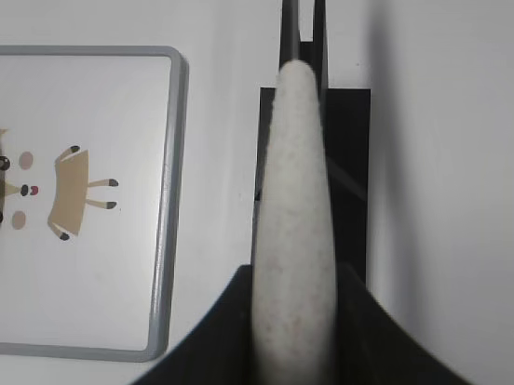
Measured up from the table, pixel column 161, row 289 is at 0 mm.
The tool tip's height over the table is 191 mm.
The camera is 313 mm above the table.
